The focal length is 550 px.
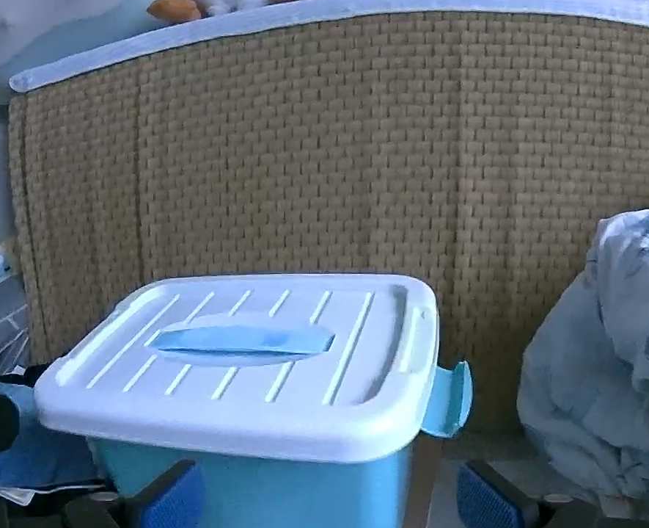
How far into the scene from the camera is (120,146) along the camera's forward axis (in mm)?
565

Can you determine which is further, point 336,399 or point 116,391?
point 116,391

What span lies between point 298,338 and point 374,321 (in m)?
0.054

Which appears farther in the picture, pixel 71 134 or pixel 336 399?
pixel 71 134

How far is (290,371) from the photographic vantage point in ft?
1.059

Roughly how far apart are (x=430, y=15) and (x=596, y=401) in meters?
0.370

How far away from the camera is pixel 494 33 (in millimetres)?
469

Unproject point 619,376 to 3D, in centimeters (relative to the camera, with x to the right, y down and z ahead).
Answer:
(22.0, 7.7, 35.8)

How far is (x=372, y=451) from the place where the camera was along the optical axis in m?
0.258

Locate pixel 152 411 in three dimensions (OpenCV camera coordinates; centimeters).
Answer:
(-9.8, 8.1, 29.0)

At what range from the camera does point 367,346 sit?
1.110 ft

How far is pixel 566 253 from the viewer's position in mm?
487

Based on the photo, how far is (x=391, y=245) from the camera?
1.731ft

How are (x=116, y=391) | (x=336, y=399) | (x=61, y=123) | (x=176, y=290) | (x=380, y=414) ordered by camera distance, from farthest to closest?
(x=61, y=123) > (x=176, y=290) > (x=116, y=391) > (x=336, y=399) > (x=380, y=414)

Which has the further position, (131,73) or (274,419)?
(131,73)

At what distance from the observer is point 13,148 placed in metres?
0.597

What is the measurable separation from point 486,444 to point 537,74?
353 mm

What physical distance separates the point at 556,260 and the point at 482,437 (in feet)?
0.604

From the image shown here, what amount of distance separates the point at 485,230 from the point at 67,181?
464mm

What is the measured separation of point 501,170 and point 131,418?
387 mm

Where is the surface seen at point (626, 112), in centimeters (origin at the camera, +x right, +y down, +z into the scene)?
(28.9, -15.7, 46.0)

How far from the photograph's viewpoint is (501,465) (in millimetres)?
442

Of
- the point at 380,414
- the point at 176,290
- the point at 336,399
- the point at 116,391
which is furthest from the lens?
the point at 176,290
